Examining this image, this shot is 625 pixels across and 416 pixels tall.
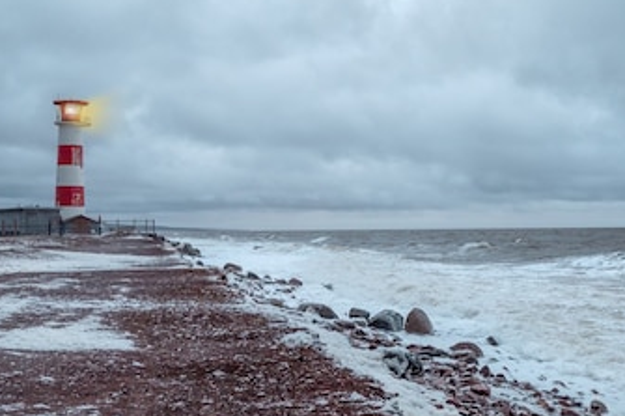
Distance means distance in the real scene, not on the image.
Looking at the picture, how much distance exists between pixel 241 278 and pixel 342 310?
863 centimetres

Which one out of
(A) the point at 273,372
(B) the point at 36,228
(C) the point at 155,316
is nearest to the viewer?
(A) the point at 273,372

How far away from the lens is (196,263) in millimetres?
34108

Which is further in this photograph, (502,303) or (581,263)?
(581,263)

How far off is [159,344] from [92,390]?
3.06m

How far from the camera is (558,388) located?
10357 millimetres

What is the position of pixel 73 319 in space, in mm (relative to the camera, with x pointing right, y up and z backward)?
(-4484, -2089, -13185)

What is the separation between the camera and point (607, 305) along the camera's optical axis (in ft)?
63.7

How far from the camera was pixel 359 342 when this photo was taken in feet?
41.1

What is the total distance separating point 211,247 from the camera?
225ft

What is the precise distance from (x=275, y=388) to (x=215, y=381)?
0.81 meters

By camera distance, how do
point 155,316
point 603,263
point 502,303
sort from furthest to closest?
point 603,263, point 502,303, point 155,316

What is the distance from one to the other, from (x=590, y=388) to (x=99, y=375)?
6.88m

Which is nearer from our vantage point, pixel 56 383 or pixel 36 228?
pixel 56 383

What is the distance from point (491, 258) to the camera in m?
48.8

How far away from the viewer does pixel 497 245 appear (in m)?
71.6

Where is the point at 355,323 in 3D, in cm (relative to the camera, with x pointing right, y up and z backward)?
(94, -254, -1556)

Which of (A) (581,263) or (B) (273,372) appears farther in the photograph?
(A) (581,263)

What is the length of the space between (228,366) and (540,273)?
26937mm

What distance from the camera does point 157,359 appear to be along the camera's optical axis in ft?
31.8

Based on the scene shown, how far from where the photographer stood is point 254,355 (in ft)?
33.3

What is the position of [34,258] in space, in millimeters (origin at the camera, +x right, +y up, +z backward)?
(-12985, -2334, -32567)

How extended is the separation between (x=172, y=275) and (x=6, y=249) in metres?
20.9
